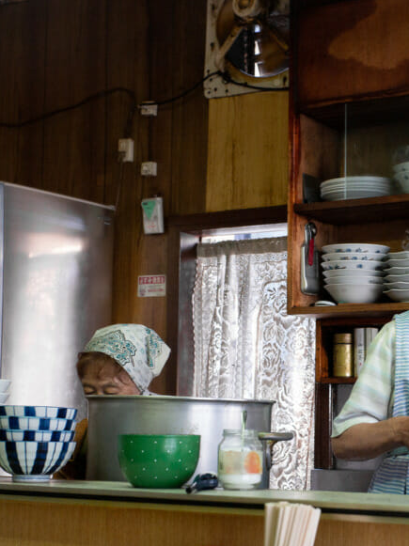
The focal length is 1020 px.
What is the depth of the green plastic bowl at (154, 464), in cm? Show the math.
Opposite edges: (118, 459), (199, 459)
Actual size: about 15.1 cm
Size in pixels = 199 - 118 = 81 px
Depth = focal length * actual size / size in pixels = 1020 * 15.1 / 81 = 190.1 cm
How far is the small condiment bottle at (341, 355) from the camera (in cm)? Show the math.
Opposite edges: (342, 332), (342, 377)
Actual size: about 17.5 cm
Size in pixels = 377 - 332 = 45 px
Depth = focal length * actual size / size in pixels = 1020 * 17.5 / 45 = 396.7 cm
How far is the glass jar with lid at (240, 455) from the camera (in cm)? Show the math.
Opposite edges: (240, 429), (240, 489)
Actual size: about 11.5 cm
Size in pixels = 489 - 429 = 60 px
Depth = focal length * actual size / size in pixels = 1020 * 11.5 / 60 = 195.5 cm
